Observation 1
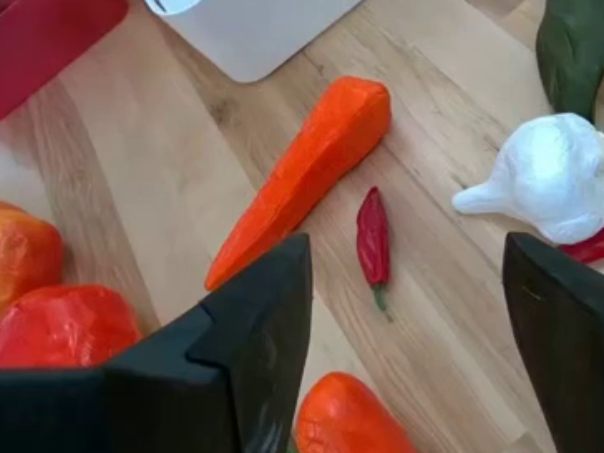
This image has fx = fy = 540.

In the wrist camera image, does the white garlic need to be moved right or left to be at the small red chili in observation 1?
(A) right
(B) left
(B)
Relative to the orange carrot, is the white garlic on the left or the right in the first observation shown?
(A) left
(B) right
(B)
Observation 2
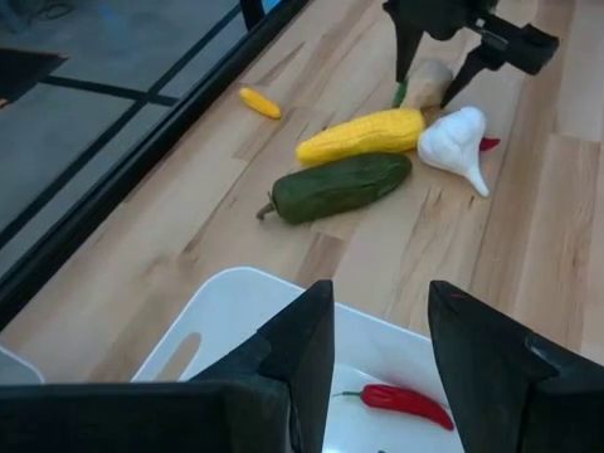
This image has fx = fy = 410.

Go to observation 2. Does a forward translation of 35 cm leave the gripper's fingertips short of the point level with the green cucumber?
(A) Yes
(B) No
(B)
